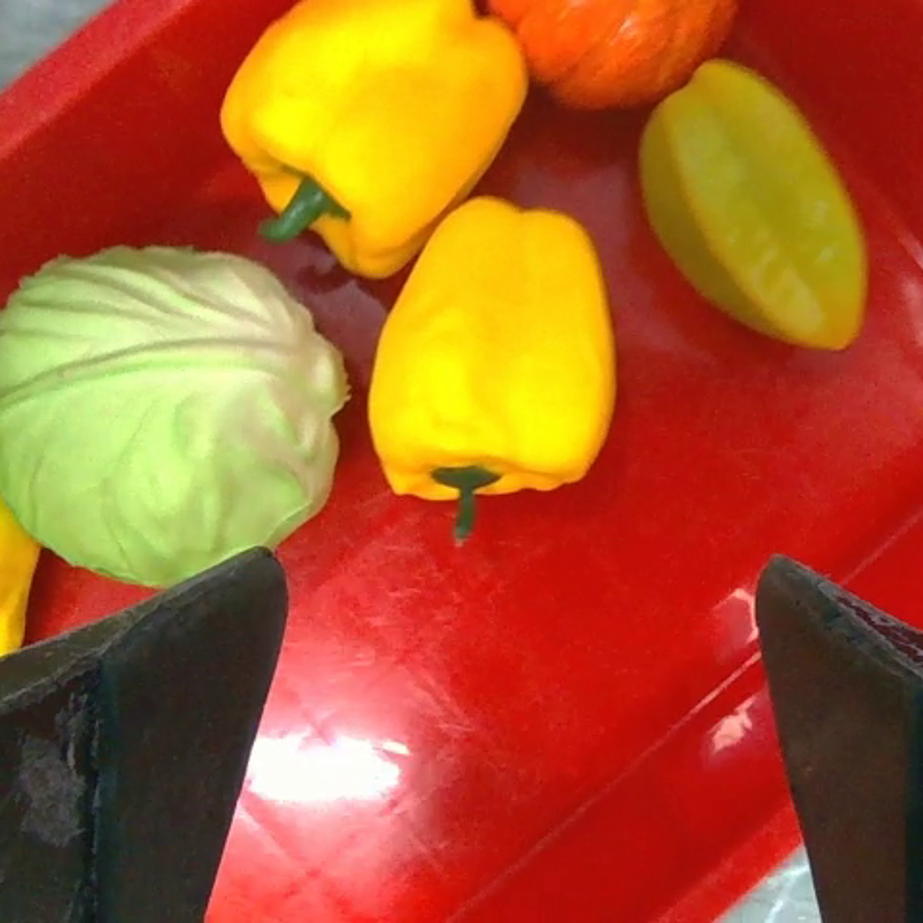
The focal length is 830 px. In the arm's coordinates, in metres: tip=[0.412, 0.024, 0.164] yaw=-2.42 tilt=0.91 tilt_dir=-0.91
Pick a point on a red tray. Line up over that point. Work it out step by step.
Red tray: pixel (514, 758)
Spot straight below the gripper: (506, 522)
Offset right in the image ≈ 0.003 m
Offset up in the image ≈ -0.086 m
Image right, in the arm's axes = (cos(yaw), sin(yaw)) = (cos(-2.42), sin(-2.42)) = (-0.751, -0.661)
Image up, in the arm's axes = (-sin(yaw), cos(yaw)) = (0.661, -0.751)
Move = offset right × image right + offset up × image up = 0.003 × (-0.751, -0.661) + (-0.086) × (0.661, -0.751) = (-0.059, 0.063) m
Goal = tip + move = (0.412, 0.024) + (-0.059, 0.063) = (0.353, 0.087) m
Length of the move = √((-0.059)² + 0.063²) = 0.086 m
Lined up before moving (within 0.02 m)? 0.086 ≥ 0.02, so no
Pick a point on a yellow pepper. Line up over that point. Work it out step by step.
Yellow pepper: pixel (493, 375)
Spot straight below the gripper: (506, 522)
Offset right in the image ≈ -0.004 m
Offset up in the image ≈ 0.044 m
Image right, in the arm's axes = (cos(yaw), sin(yaw)) = (cos(-2.42), sin(-2.42)) = (-0.751, -0.661)
Image up, in the arm's axes = (-sin(yaw), cos(yaw)) = (0.661, -0.751)
Move = offset right × image right + offset up × image up = -0.004 × (-0.751, -0.661) + 0.044 × (0.661, -0.751) = (0.032, -0.030) m
Goal = tip + move = (0.412, 0.024) + (0.032, -0.030) = (0.444, -0.006) m
Length of the move = √(0.032² + (-0.030)²) = 0.044 m
Lined up before moving (within 0.02 m)? 0.044 ≥ 0.02, so no
